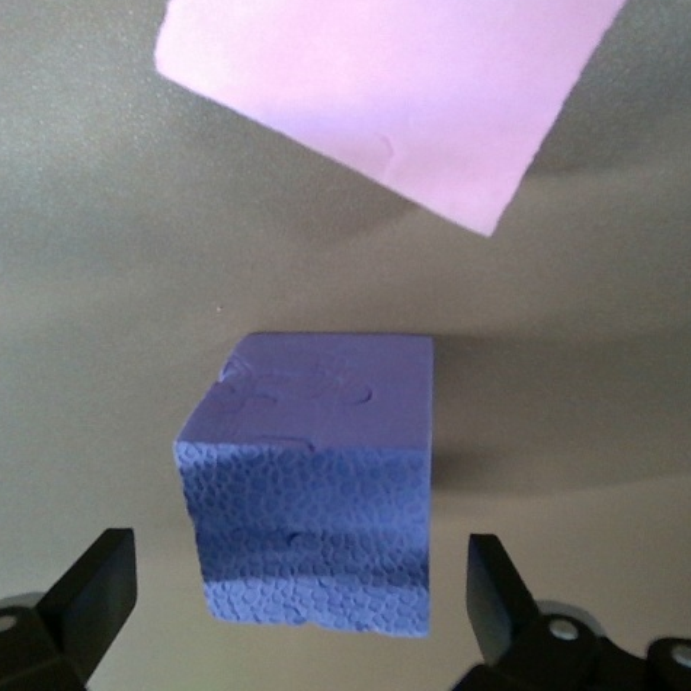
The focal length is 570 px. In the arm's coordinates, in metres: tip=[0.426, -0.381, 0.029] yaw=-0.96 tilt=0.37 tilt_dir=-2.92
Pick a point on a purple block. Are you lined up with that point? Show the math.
Purple block: at (312, 480)
Going straight down, the gripper lands at: (302, 561)
Offset right in the picture ≈ 0.009 m
Offset up in the picture ≈ 0.048 m
Picture right, in the arm's axes = (cos(yaw), sin(yaw)) = (cos(-0.96), sin(-0.96)) = (0.574, -0.819)
Picture up, in the arm's axes = (-sin(yaw), cos(yaw)) = (0.819, 0.574)
Move = offset right · picture right + offset up · picture up = 0.009 · (0.574, -0.819) + 0.048 · (0.819, 0.574) = (0.044, 0.020) m
New position = tip + move = (0.426, -0.381) + (0.044, 0.020) = (0.470, -0.361) m
Distance to move = √(0.044² + 0.020²) = 0.048 m
Lined up (within 0.02 m)? 0.048 ≥ 0.02, so no
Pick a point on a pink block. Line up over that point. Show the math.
Pink block: at (376, 96)
Going straight down, the gripper lands at: (302, 561)
Offset right in the picture ≈ 0.022 m
Offset up in the picture ≈ 0.124 m
Picture right, in the arm's axes = (cos(yaw), sin(yaw)) = (cos(-0.96), sin(-0.96)) = (0.574, -0.819)
Picture up, in the arm's axes = (-sin(yaw), cos(yaw)) = (0.819, 0.574)
Move = offset right · picture right + offset up · picture up = 0.022 · (0.574, -0.819) + 0.124 · (0.819, 0.574) = (0.114, 0.053) m
New position = tip + move = (0.426, -0.381) + (0.114, 0.053) = (0.540, -0.328) m
Distance to move = √(0.114² + 0.053²) = 0.126 m
Lined up before moving (within 0.02 m)? 0.126 ≥ 0.02, so no
